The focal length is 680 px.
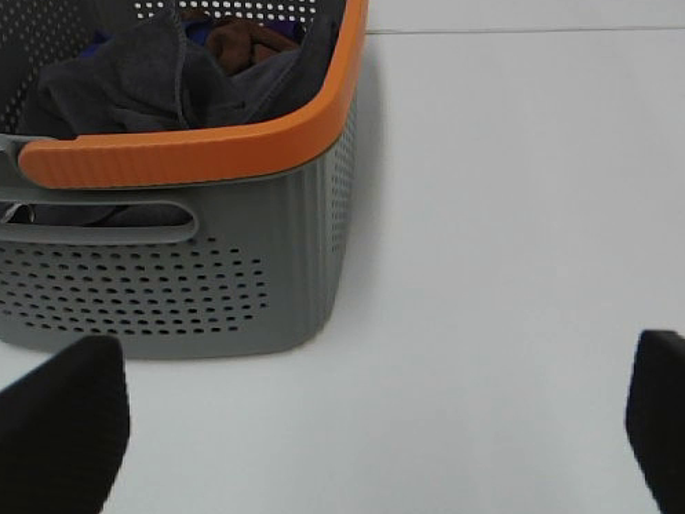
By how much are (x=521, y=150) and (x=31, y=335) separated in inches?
16.01

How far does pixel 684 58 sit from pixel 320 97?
531mm

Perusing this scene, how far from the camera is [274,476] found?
40.3cm

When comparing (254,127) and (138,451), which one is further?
(138,451)

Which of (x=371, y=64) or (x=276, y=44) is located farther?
(x=371, y=64)

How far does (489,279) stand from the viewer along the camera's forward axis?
494 millimetres

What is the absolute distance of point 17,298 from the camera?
1.333 ft

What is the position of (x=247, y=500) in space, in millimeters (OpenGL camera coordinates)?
(-52, -134, -394)

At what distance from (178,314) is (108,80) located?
186 mm

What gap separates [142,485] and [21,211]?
0.199 m

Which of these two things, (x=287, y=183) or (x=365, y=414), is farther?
(x=365, y=414)

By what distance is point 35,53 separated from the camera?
540mm

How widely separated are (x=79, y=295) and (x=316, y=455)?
6.43 inches

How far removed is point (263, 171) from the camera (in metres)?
0.317

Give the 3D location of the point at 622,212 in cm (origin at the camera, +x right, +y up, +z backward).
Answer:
(22.4, 3.5, -53.5)

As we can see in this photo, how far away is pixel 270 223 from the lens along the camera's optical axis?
35.4 cm

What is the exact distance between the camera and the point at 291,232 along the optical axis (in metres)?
0.364

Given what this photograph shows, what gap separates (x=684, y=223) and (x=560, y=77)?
212 mm

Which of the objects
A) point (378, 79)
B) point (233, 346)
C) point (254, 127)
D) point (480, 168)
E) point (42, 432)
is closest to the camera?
point (42, 432)

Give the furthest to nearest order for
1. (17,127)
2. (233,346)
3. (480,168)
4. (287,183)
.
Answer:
1. (480,168)
2. (17,127)
3. (233,346)
4. (287,183)

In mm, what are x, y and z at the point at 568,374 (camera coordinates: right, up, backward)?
(146, -75, -441)

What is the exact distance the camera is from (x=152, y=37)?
465 millimetres

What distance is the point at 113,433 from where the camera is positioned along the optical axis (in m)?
0.118
